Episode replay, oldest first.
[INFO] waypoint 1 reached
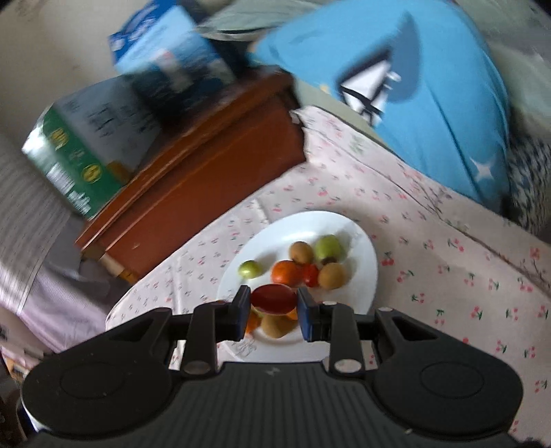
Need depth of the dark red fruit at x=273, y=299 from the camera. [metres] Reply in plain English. The dark red fruit at x=273, y=299 is at a depth of 0.138 m.
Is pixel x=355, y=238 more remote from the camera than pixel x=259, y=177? no
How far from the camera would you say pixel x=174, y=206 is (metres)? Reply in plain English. In this image, the depth of pixel x=174, y=206 is roughly 0.425 m.
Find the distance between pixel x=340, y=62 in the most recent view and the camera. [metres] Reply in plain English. The depth of pixel x=340, y=62 in the most recent view is 0.187 m.
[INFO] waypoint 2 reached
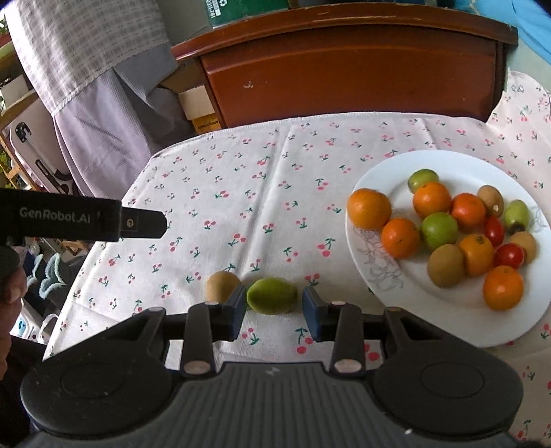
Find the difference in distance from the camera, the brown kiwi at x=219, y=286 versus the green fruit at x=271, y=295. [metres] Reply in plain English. Relative to the green fruit at x=271, y=295, the brown kiwi at x=219, y=286 is further back by 0.034 m.
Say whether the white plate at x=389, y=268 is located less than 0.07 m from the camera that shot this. no
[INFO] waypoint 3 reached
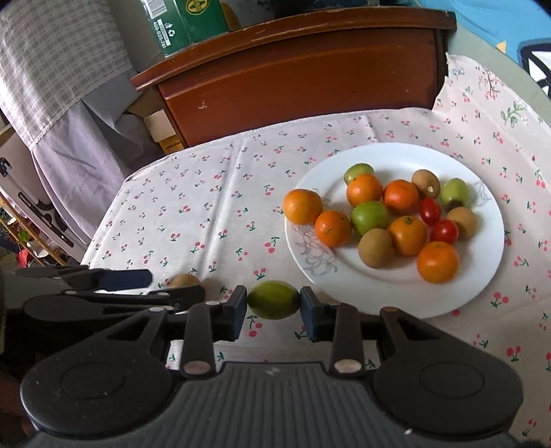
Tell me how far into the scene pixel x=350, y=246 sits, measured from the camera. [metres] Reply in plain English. The camera is separated from pixel x=350, y=246 by 0.203 m.
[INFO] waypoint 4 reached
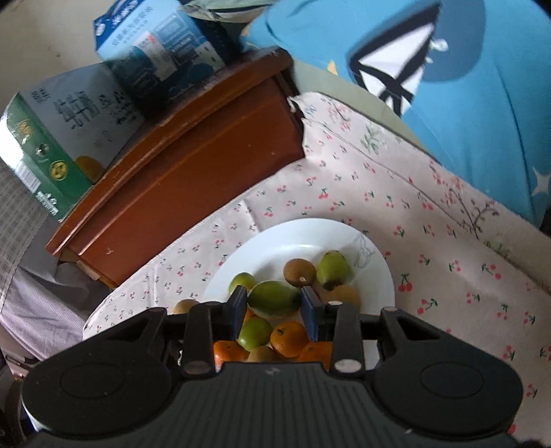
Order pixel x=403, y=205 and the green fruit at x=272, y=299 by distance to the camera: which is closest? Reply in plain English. Measured from the camera, the closer of pixel x=403, y=205 and the green fruit at x=272, y=299 is the green fruit at x=272, y=299.
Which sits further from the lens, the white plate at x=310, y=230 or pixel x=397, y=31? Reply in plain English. From the camera's viewpoint, the farther of pixel x=397, y=31 and the white plate at x=310, y=230 is the white plate at x=310, y=230.
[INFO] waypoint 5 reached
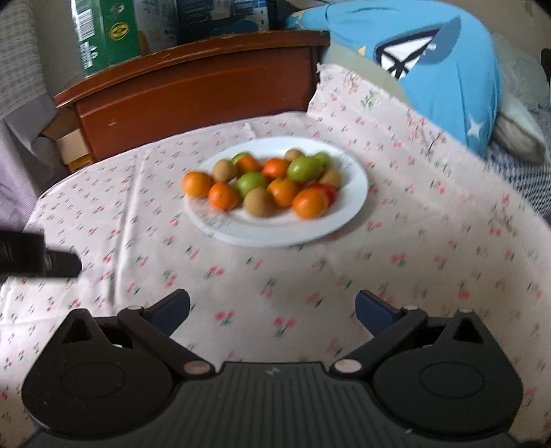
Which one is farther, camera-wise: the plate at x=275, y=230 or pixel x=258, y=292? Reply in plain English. Of the two, the plate at x=275, y=230 and pixel x=258, y=292, the farther is the plate at x=275, y=230.
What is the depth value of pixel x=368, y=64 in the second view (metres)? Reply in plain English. Seen from the camera, pixel x=368, y=64 in the second view lies at a depth of 0.264 m.
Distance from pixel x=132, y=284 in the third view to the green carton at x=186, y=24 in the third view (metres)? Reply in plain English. Going straight from the green carton at x=186, y=24 in the third view to pixel x=132, y=284 in the third view covers 0.333 m.
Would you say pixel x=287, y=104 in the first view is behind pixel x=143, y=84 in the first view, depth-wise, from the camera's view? no
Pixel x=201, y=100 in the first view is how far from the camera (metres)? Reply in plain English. Pixel x=201, y=100 in the first view is at a depth of 0.525 m.
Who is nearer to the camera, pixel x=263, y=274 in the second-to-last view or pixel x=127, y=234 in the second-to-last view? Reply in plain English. Depth-wise, of pixel x=263, y=274 in the second-to-last view and pixel x=127, y=234 in the second-to-last view, the nearer is pixel x=263, y=274 in the second-to-last view.
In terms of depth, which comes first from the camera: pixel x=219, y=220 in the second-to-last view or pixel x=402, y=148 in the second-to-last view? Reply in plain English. Between pixel x=219, y=220 in the second-to-last view and pixel x=402, y=148 in the second-to-last view, the one closer to the camera is pixel x=402, y=148 in the second-to-last view.
